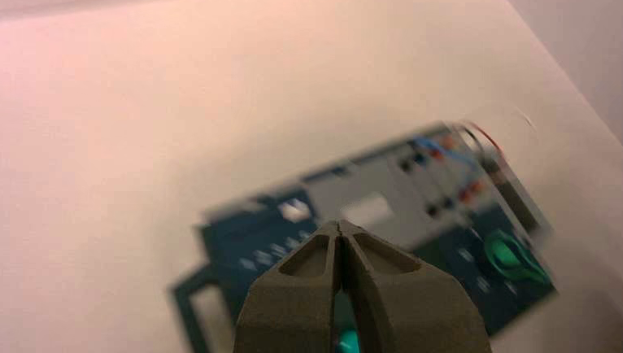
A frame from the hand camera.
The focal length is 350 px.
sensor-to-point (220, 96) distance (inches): 18.8
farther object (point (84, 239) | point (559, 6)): point (559, 6)
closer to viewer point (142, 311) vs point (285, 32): point (142, 311)
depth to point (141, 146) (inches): 16.8
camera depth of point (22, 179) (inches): 15.1
